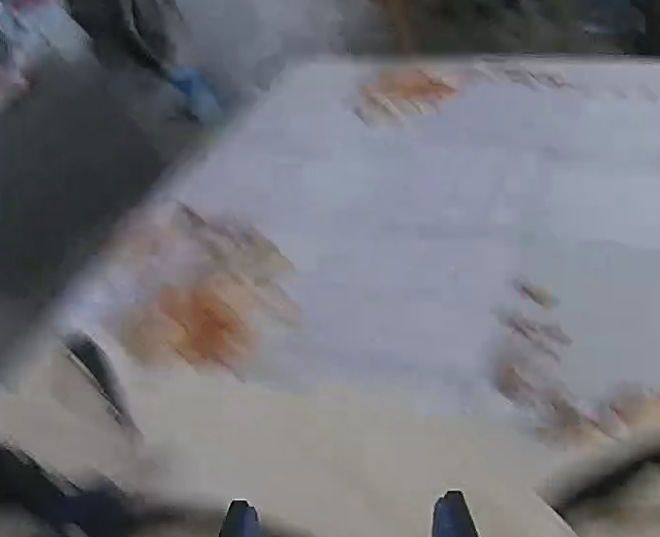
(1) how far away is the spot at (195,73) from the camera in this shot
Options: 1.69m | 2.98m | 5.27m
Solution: 1.69m
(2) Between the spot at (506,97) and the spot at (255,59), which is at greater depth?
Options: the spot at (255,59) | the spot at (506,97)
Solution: the spot at (255,59)
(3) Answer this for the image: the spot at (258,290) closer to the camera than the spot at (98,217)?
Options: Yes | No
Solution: Yes
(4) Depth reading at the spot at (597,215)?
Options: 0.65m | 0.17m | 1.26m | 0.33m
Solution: 0.33m
